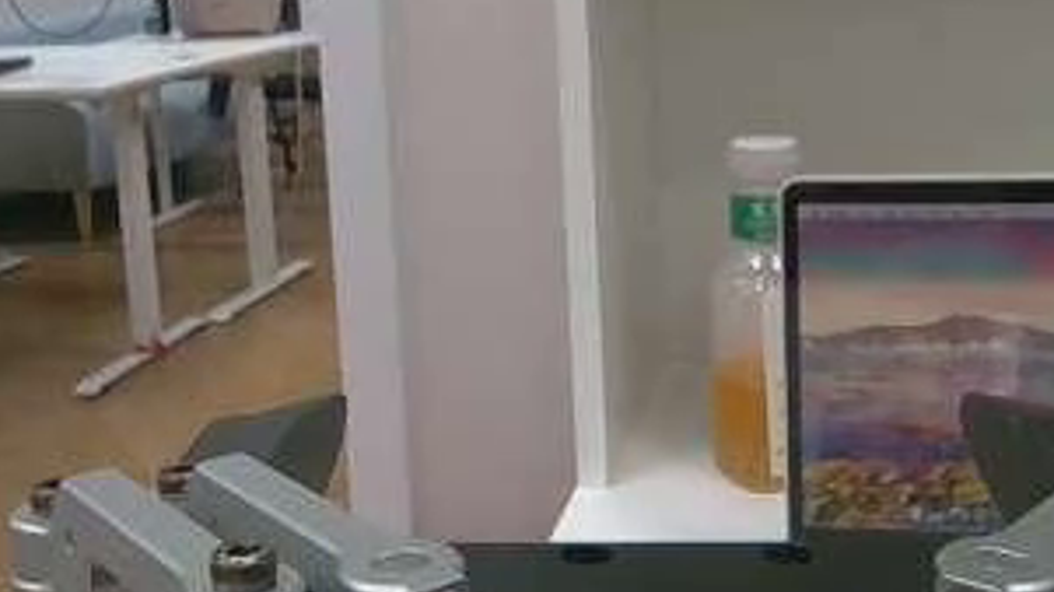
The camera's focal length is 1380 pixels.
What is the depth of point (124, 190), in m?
3.251
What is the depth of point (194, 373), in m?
3.265
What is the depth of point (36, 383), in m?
3.226
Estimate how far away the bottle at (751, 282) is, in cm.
80.7
